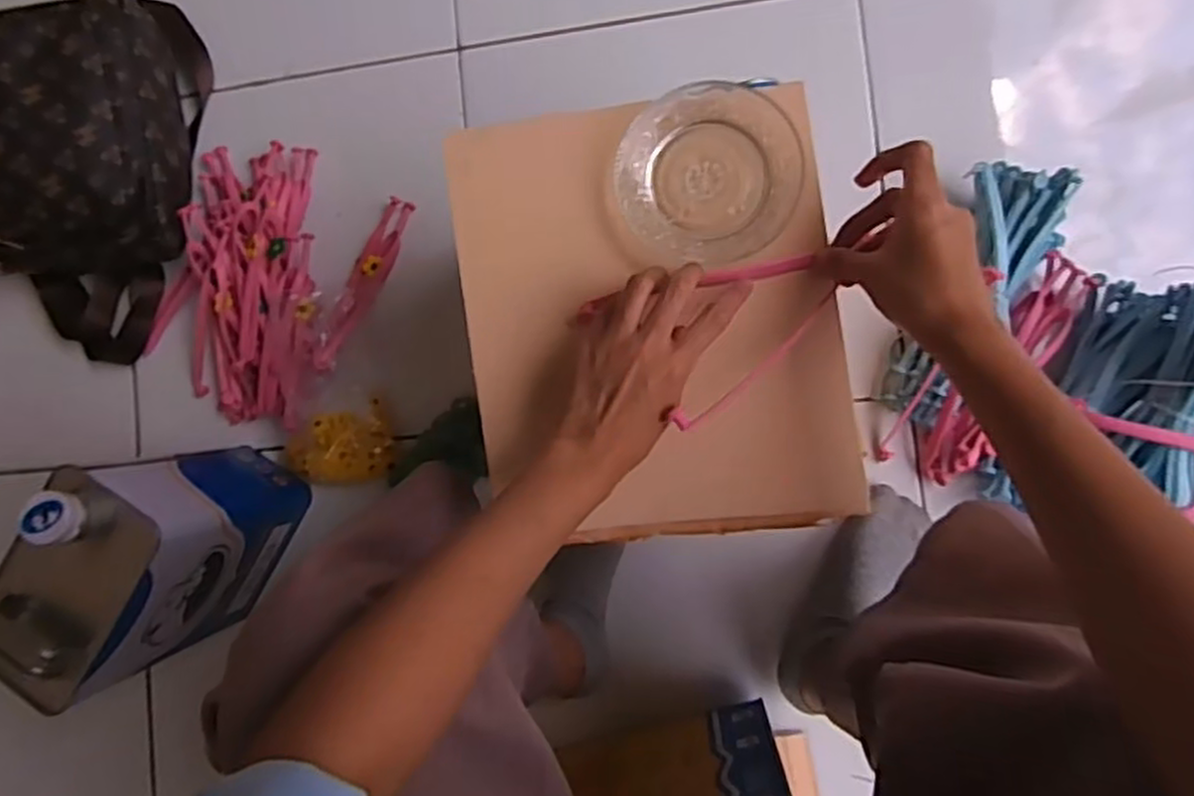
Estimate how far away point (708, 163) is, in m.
0.474
